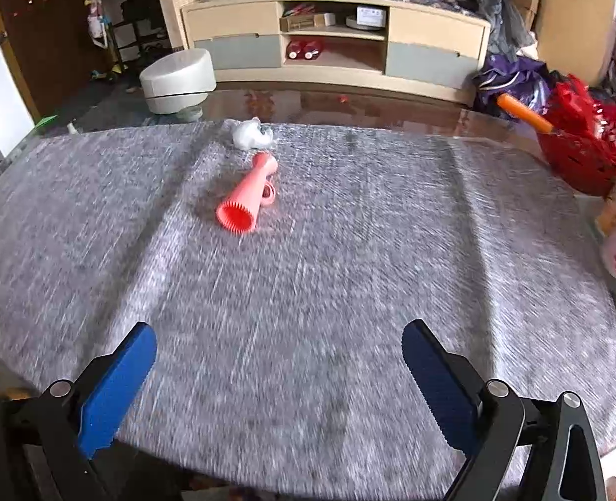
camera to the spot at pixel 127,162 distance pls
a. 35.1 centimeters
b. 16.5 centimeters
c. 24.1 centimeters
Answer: a
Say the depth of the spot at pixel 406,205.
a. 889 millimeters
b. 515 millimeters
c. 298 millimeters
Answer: c
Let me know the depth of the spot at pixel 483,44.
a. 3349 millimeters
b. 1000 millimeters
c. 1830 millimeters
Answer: b
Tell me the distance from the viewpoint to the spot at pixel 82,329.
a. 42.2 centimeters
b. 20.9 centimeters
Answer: b
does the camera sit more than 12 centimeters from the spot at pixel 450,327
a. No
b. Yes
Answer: b
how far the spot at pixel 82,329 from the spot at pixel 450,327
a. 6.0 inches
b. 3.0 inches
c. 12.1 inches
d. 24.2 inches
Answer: c
